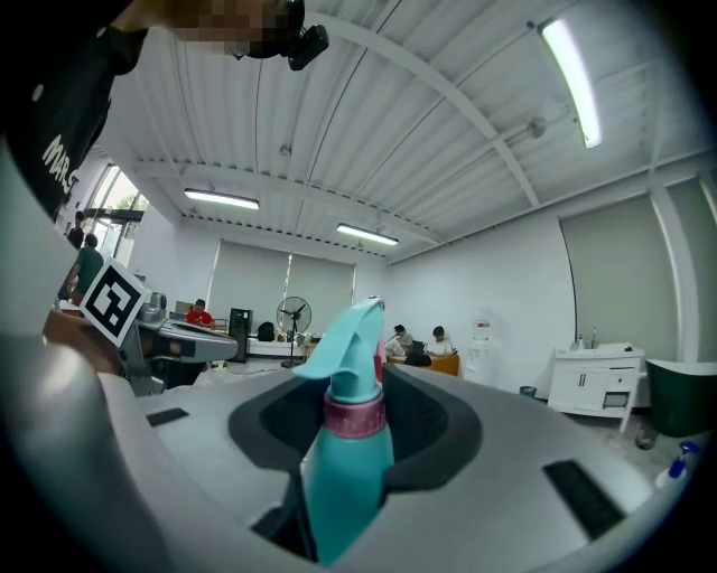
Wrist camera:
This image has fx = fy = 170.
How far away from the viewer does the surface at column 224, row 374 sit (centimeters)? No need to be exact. Maybe 202 centimeters.
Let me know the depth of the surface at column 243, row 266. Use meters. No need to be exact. Estimated at 3.42 meters.
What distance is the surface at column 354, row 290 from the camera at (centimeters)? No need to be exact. About 441 centimeters.
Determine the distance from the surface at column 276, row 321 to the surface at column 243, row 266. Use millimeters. That's roughly 1470 millimeters.
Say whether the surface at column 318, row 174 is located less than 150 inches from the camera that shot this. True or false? true
